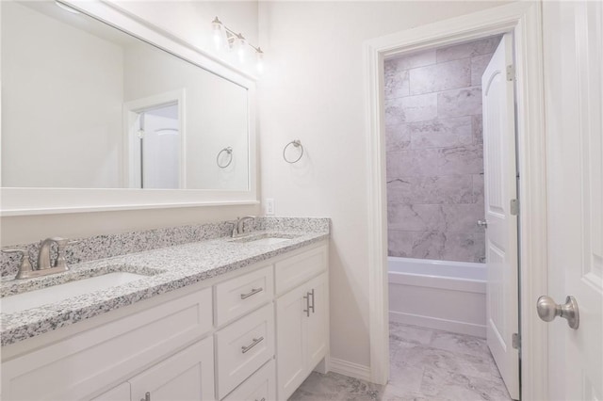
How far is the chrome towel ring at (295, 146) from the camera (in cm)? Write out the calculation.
Endpoints: (293, 140), (293, 164)
Physical size ≈ 16.1 cm
Size in pixels = 164 - 140 = 24 px
Focal length ≈ 310 px
Distance from the camera = focal length * physical size / size in pixels = 310 * 16.1 / 24 = 208.0 cm
